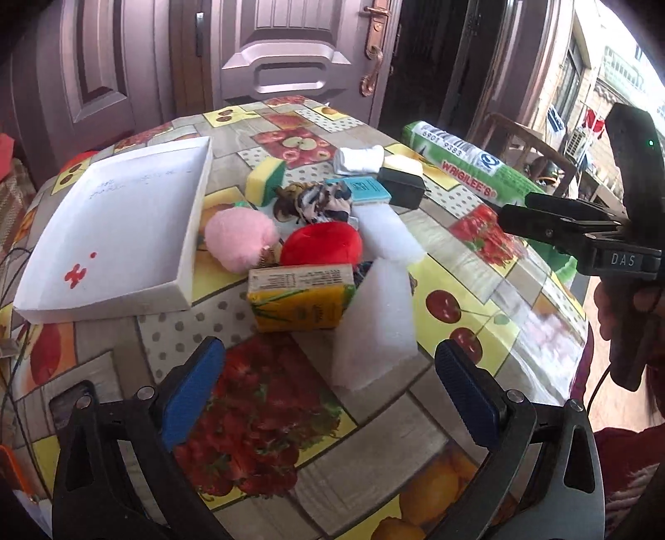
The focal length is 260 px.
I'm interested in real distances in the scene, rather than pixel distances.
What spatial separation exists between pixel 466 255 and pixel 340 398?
0.791ft

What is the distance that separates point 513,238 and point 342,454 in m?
0.382

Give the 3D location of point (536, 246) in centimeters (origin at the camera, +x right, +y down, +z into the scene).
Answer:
(53.0, -6.5, 49.5)

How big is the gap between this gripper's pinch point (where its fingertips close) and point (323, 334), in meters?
0.078

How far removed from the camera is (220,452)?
0.135m

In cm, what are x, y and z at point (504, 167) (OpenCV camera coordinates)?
(48.9, -29.0, 54.7)

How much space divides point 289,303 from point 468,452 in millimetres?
189

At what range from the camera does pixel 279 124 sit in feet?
1.603

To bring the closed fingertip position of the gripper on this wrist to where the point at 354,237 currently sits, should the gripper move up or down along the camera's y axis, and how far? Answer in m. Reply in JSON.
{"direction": "up", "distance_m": 0.064}

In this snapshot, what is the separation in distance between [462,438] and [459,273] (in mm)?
185

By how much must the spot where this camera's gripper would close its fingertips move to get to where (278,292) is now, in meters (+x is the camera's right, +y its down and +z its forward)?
(-0.033, -0.021, 0.035)

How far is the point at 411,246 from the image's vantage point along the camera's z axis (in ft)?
0.868

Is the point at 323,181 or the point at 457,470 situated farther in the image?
the point at 323,181

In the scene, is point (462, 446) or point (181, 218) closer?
point (462, 446)

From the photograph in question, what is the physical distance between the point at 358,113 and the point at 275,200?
3.200 ft

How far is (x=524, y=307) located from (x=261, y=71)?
99.1 cm

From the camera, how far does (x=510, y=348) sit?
213mm

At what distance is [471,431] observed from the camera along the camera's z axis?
67 millimetres

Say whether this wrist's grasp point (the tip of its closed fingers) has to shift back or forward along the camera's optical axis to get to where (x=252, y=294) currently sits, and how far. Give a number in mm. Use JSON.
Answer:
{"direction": "forward", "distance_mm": 33}

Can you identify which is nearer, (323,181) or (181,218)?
(181,218)

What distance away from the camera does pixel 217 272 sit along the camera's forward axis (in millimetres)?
233

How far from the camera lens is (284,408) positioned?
6.47 inches

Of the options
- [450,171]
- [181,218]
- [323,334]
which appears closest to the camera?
[323,334]

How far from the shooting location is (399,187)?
1.058ft

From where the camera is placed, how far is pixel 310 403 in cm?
16.9

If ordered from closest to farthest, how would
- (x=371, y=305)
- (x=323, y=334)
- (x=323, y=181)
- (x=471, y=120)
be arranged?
(x=371, y=305)
(x=323, y=334)
(x=323, y=181)
(x=471, y=120)

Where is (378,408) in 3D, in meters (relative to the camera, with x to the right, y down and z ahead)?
(0.037, 0.103, 0.171)
